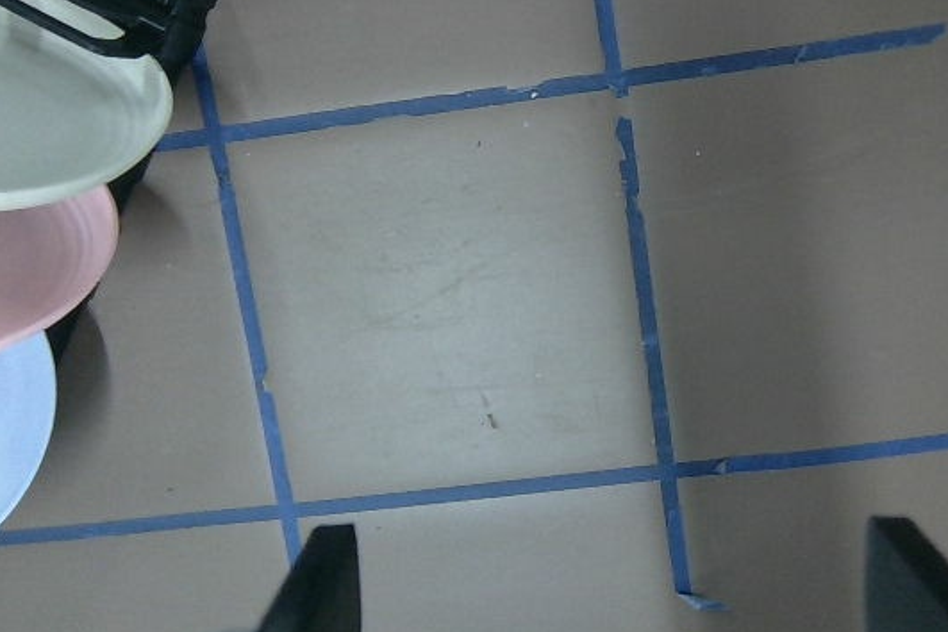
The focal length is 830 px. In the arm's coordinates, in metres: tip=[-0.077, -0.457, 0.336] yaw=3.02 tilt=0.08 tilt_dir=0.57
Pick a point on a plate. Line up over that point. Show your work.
Plate: pixel (38, 259)
Going straight down, the gripper lands at: (594, 251)
Error right in the picture ≈ -0.276 m
Error up in the picture ≈ 0.015 m
Picture right, in the arm's axes = (cos(yaw), sin(yaw)) = (cos(3.02), sin(3.02)) = (-0.993, 0.121)
Picture up, in the arm's axes = (-sin(yaw), cos(yaw)) = (-0.121, -0.993)
Move = error right × picture right + error up × picture up = -0.276 × (-0.993, 0.121) + 0.015 × (-0.121, -0.993) = (0.272, -0.048) m
New position = tip + move = (-0.077, -0.457) + (0.272, -0.048) = (0.195, -0.505) m
Distance to move = √(0.272² + (-0.048)²) = 0.276 m
Already lined up (within 0.02 m)? 0.276 ≥ 0.02, so no
